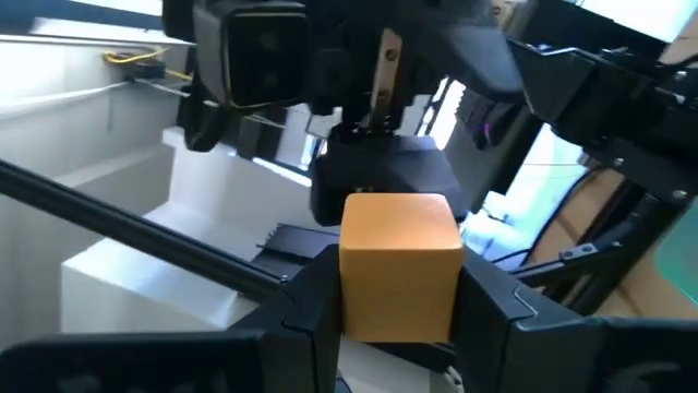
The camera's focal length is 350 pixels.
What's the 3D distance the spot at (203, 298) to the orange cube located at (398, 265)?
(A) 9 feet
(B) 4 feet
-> A
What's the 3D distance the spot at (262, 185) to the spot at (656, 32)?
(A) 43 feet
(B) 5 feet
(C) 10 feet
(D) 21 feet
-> C
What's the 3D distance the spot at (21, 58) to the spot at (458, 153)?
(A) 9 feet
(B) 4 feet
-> A
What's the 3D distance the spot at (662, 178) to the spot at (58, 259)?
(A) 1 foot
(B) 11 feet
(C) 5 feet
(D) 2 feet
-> B
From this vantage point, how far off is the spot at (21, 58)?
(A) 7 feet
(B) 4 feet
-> A
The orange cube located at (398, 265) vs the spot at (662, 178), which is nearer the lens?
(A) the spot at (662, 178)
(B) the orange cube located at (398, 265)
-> B
